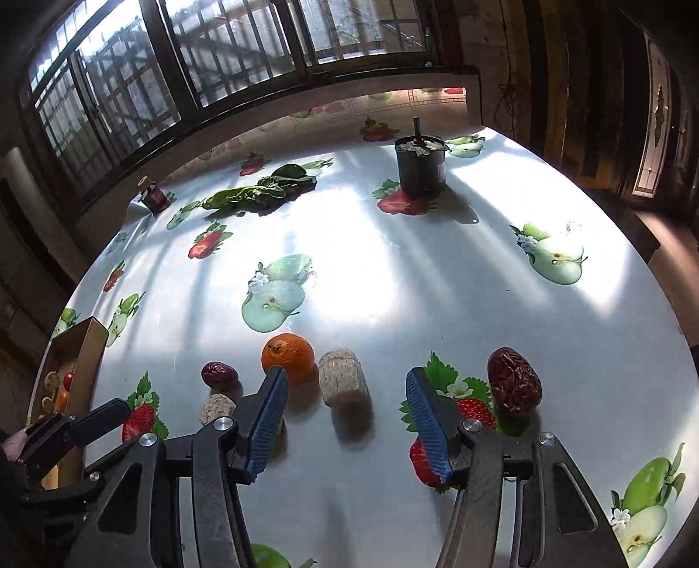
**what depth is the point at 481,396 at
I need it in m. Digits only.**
0.142

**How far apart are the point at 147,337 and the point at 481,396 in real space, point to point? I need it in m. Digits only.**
0.324

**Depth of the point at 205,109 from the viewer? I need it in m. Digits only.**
0.950

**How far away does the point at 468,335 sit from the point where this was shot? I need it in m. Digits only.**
0.170

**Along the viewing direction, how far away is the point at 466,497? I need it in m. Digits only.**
0.048

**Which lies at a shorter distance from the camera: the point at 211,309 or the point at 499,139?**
point at 211,309

